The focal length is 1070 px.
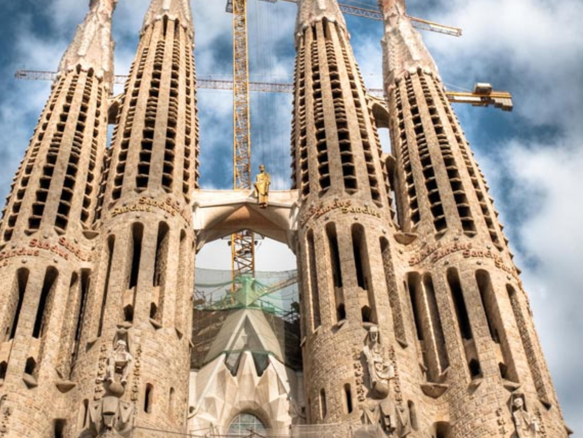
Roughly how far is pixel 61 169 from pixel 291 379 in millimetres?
12685

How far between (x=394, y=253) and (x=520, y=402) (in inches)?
369

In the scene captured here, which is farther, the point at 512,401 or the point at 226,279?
the point at 226,279

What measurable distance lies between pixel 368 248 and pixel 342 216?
80.8 inches

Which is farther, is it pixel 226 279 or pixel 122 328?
pixel 226 279

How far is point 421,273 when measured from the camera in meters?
40.9

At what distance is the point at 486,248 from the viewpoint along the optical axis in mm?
40149

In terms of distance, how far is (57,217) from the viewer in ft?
137

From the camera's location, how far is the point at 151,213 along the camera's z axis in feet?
138

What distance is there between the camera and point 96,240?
4201cm

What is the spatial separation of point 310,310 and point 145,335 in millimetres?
6601

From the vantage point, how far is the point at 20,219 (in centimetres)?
4090

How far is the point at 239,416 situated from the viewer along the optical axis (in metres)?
40.7

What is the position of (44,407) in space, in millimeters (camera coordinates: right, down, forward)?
(-8105, 6161, 34966)

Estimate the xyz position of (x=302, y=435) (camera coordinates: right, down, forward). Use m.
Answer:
(0.33, 6.67, 33.34)

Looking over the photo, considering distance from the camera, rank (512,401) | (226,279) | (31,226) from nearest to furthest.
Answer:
(512,401) < (31,226) < (226,279)

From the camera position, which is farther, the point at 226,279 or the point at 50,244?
the point at 226,279

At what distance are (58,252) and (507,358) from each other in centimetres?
1682

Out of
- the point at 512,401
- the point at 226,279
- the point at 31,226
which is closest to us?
the point at 512,401

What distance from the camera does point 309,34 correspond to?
54719mm

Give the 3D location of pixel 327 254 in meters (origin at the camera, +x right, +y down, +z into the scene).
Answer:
(1.38, 1.37, 41.38)

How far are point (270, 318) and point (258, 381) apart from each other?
5026 millimetres

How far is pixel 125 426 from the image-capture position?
3332 centimetres
